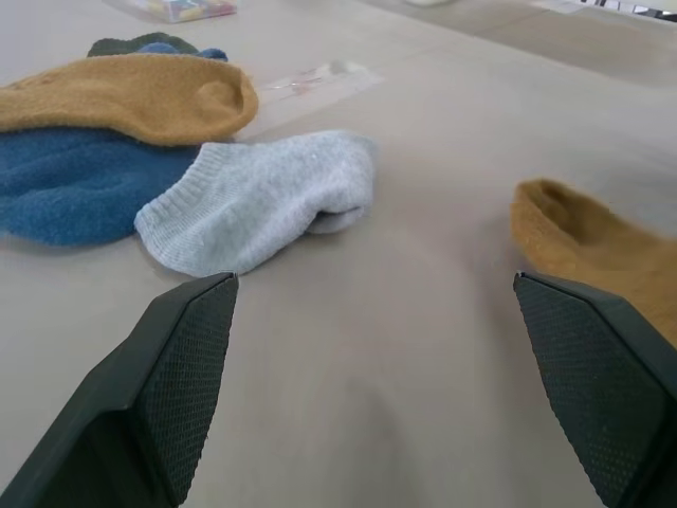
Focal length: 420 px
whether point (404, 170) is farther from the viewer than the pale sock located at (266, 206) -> yes
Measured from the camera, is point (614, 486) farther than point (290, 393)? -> no
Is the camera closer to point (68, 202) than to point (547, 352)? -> no
